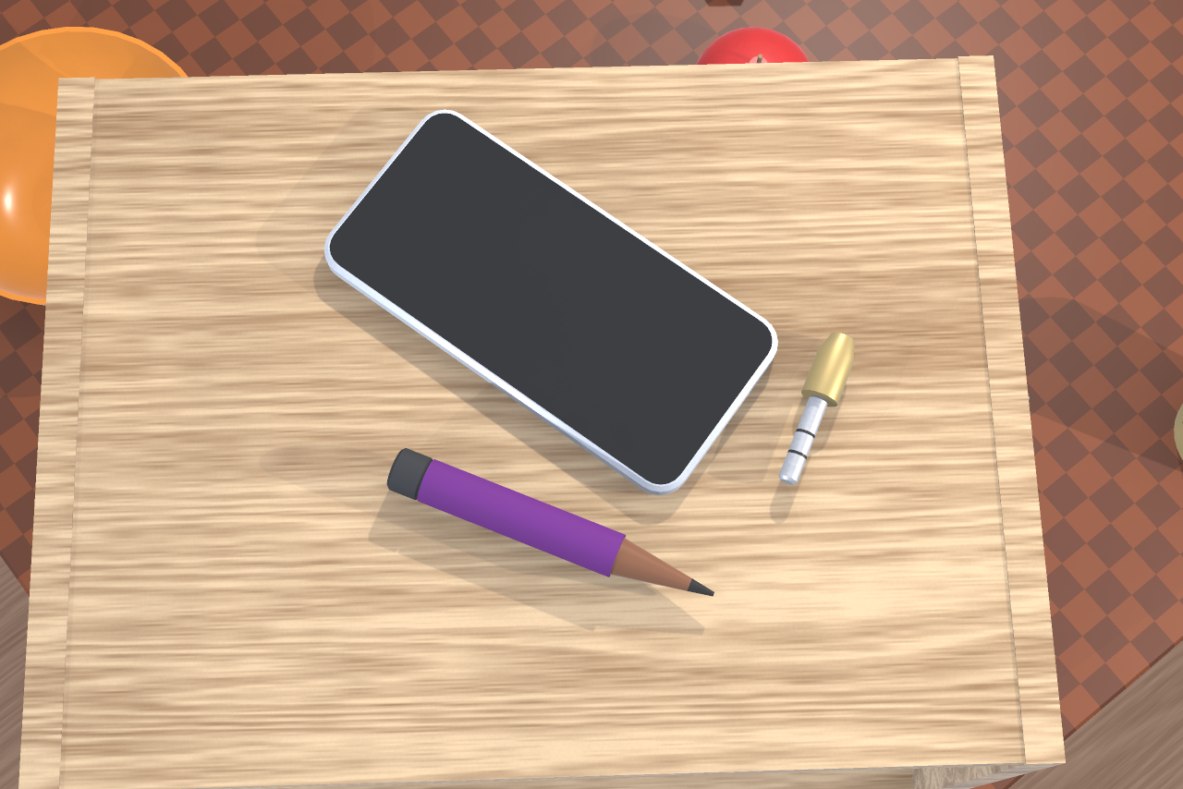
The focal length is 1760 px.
Input: Figure out whether the spot at (1060, 628) or the phone located at (552, 300) is nearer the camera. Use a full sentence.
Output: Out of the phone located at (552, 300) and the spot at (1060, 628), closest to the camera is the phone located at (552, 300).
Input: When you look at this picture and think about how far things are from the camera, which would you say is nearer, the spot at (437, 38) or the spot at (588, 752)? Use a full sentence.
Output: In the depth comparison of the spot at (437, 38) and the spot at (588, 752), the closer one is the spot at (588, 752).
Input: Can you tell how far the plug located at (820, 396) is from the camera? Use a full sentence.
Output: The depth at the plug located at (820, 396) is 57 cm.
Input: What's the range from the camera to the marker located at (530, 521)? Use a full sentence.
Output: Judging by eye, the marker located at (530, 521) is 55 cm from the camera.
Input: Which one is more distant from the lens: the spot at (1059, 595) or the spot at (261, 416)? Use a full sentence.
Output: Comparing the spot at (1059, 595) with the spot at (261, 416), the object at greater depth is the spot at (1059, 595).
Input: How far off is the plug located at (820, 396) from the spot at (1059, 595)? Use a full sentence.
Output: The distance of the spot at (1059, 595) from the plug located at (820, 396) is about 43 cm.
